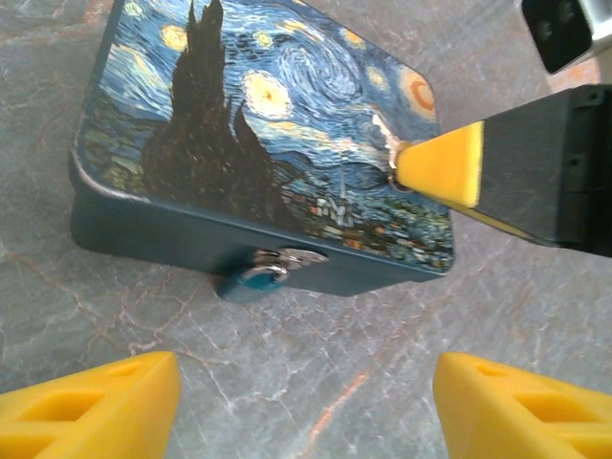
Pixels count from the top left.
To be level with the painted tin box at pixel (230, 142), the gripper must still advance 0.07 m.
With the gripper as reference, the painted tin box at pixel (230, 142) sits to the left.
